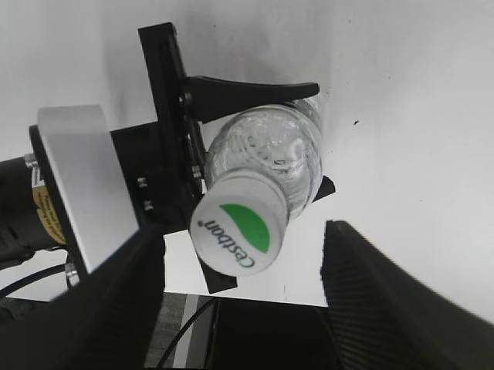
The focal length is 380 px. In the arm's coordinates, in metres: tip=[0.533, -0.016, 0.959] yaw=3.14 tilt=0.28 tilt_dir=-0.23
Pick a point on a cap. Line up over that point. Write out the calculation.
Cap: at (239, 221)
Where the gripper would land: (249, 242)
Error right in the image ≈ -0.003 m
Error up in the image ≈ 0.007 m
Image right, in the arm's axes = (cos(yaw), sin(yaw)) = (cos(3.14), sin(3.14)) = (-1.000, 0.002)
Image up, in the arm's axes = (-sin(yaw), cos(yaw)) = (-0.002, -1.000)
Move = error right × image right + error up × image up = -0.003 × (-1.000, 0.002) + 0.007 × (-0.002, -1.000) = (0.003, -0.007) m
New position = tip + move = (0.533, -0.016) + (0.003, -0.007) = (0.536, -0.023) m
Distance to move = √(0.003² + (-0.007)²) = 0.008 m
Lined up already (within 0.02 m)? 0.008 < 0.02, so yes
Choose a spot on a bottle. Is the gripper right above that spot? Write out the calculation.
Bottle: at (263, 162)
Where the gripper would land: (249, 242)
Error right in the image ≈ -0.007 m (measured parallel to the ground, though from here the point appears right of the landing spot)
Error up in the image ≈ 0.008 m
Image right, in the arm's axes = (cos(yaw), sin(yaw)) = (cos(3.14), sin(3.14)) = (-1.000, 0.002)
Image up, in the arm's axes = (-sin(yaw), cos(yaw)) = (-0.002, -1.000)
Move = error right × image right + error up × image up = -0.007 × (-1.000, 0.002) + 0.008 × (-0.002, -1.000) = (0.007, -0.008) m
New position = tip + move = (0.533, -0.016) + (0.007, -0.008) = (0.540, -0.024) m
Distance to move = √(0.007² + (-0.008)²) = 0.011 m
Lined up (within 0.02 m)? 0.011 < 0.02, so yes
